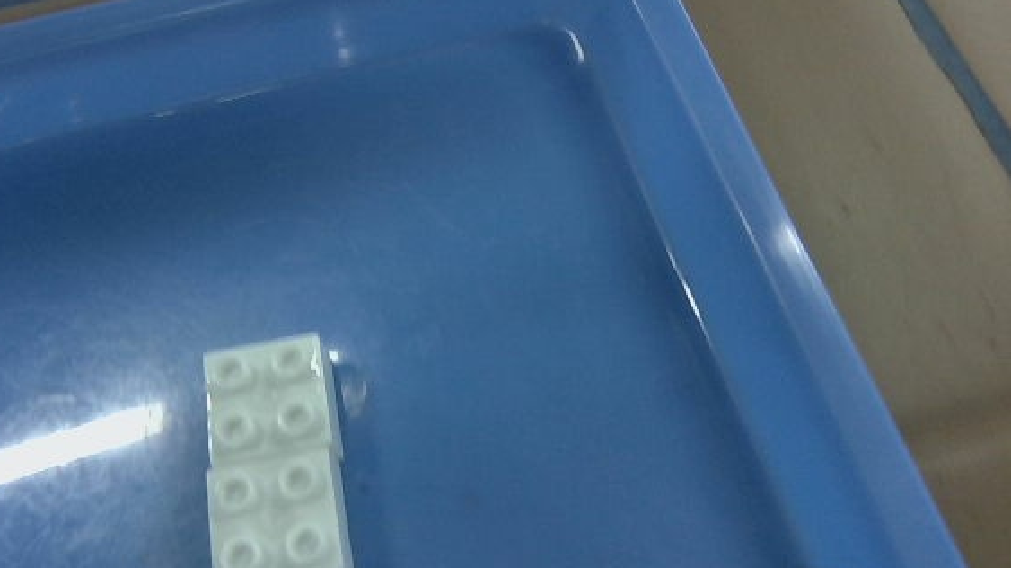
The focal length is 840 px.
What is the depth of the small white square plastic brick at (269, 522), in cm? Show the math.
True size ≈ 3.3 cm
Endpoints: (210, 531), (344, 513)
Size in pixels = √((344 - 210)² + (531 - 513)²) = 135 px
Distance = focal length · true size / size in pixels = 840 · 3.3 / 135 = 20.5 cm
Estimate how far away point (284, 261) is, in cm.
26.1
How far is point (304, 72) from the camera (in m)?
0.29
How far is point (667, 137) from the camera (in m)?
0.26
